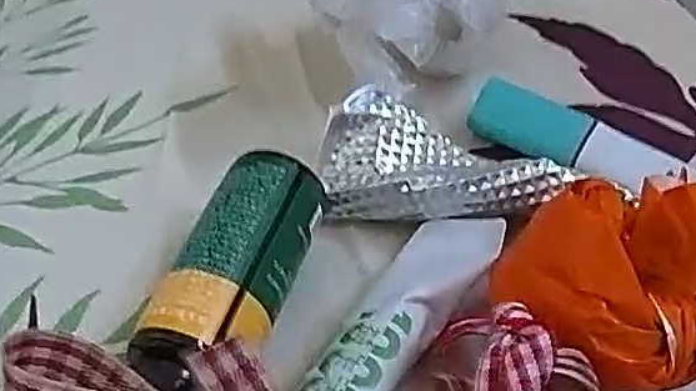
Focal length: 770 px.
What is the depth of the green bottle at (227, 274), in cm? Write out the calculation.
Real span: about 2.3 cm
Edges: (182, 246), (282, 308)
Span in pixels = sqrt((282 - 182)^2 + (308 - 246)^2) = 118 px
Depth = focal length * real span / span in pixels = 770 * 2.3 / 118 = 15.0 cm
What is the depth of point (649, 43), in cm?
24.0
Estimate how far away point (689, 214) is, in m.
0.13
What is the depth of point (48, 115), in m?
0.21
